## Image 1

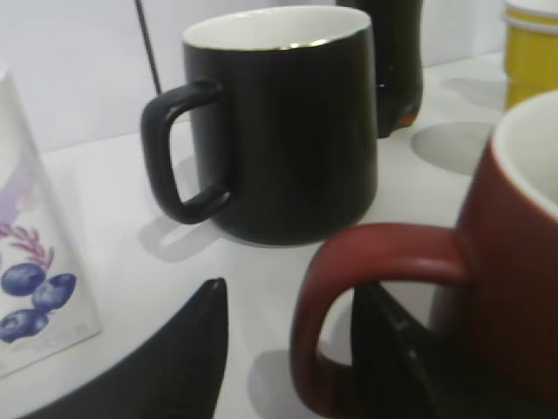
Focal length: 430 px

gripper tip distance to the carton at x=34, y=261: 8.1 centimeters.
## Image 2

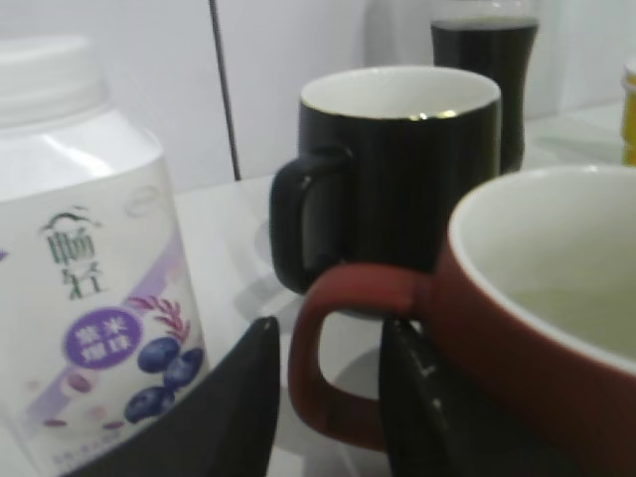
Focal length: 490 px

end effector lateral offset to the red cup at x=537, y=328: 3.4 centimeters to the right.
